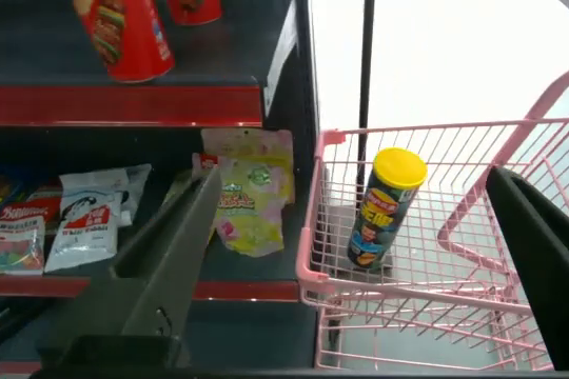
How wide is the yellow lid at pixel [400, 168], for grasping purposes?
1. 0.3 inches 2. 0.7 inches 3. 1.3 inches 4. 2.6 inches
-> 4. 2.6 inches
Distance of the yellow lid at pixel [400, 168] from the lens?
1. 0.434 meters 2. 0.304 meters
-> 1. 0.434 meters
